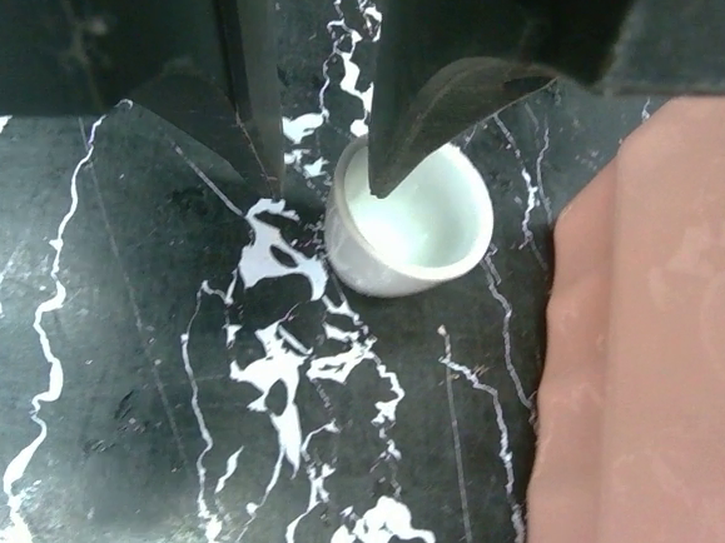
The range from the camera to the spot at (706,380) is 11 cm.
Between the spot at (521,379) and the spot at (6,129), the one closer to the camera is the spot at (6,129).
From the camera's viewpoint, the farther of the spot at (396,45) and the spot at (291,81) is the spot at (291,81).
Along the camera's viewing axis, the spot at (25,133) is 15 cm out.
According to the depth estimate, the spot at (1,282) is 14 cm from the camera.
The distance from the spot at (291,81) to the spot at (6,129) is 9 cm.
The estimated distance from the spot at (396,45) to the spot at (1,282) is 12 cm.
